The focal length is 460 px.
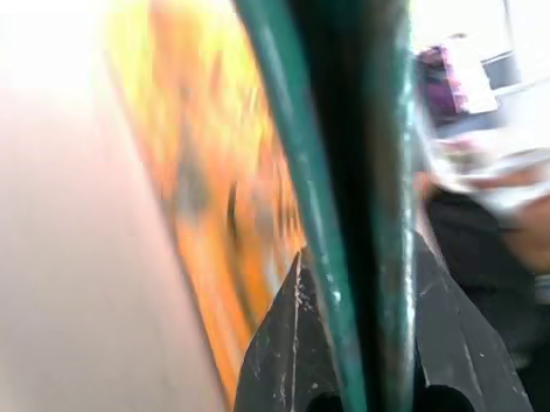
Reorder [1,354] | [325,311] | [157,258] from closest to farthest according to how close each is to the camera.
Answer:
[325,311] → [1,354] → [157,258]

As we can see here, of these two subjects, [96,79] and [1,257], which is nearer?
[1,257]

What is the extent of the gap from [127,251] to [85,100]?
0.173 ft

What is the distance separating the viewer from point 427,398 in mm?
58

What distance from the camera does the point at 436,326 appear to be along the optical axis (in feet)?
0.212

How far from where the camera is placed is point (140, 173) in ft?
0.546

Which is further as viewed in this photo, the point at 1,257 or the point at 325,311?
the point at 1,257

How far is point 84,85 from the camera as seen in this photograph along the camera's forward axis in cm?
16.1

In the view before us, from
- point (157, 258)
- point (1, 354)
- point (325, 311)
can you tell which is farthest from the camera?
point (157, 258)

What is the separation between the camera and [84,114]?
0.514 feet

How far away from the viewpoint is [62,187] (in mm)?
142

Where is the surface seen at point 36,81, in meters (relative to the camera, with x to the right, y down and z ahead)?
(-0.073, -0.038, 0.147)

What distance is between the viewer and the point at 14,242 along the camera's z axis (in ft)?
0.406

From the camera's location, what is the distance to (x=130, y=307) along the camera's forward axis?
0.474ft

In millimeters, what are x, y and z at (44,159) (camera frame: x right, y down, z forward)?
(-67, -14, 140)

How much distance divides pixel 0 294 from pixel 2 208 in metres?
0.023

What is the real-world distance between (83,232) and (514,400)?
124 millimetres

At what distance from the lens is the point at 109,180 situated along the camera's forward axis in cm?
15.6

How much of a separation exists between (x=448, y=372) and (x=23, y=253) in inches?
4.37

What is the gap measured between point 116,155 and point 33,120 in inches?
1.09

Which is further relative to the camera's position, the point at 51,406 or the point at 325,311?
the point at 51,406

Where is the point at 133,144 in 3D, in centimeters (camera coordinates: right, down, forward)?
(-5.0, -2.2, 16.8)

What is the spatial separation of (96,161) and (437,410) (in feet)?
0.432
